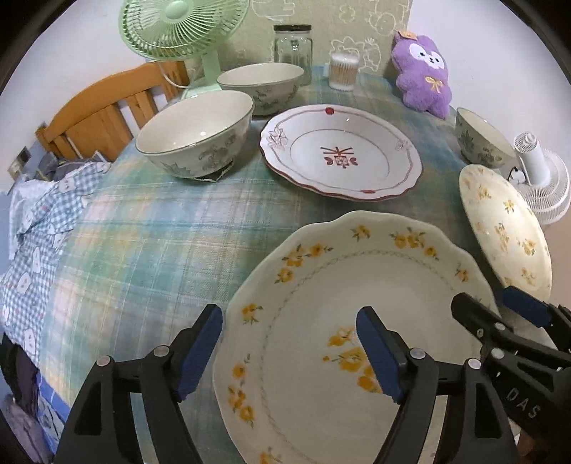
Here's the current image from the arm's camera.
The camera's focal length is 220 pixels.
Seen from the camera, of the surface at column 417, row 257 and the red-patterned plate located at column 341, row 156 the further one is the red-patterned plate located at column 341, row 156.
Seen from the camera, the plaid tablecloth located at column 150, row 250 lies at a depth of 7.2 in.
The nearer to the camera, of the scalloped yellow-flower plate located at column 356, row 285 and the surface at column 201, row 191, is the scalloped yellow-flower plate located at column 356, row 285.
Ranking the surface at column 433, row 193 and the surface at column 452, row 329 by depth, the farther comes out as the surface at column 433, row 193.
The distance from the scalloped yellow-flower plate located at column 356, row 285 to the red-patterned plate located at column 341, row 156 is 5.8 in.
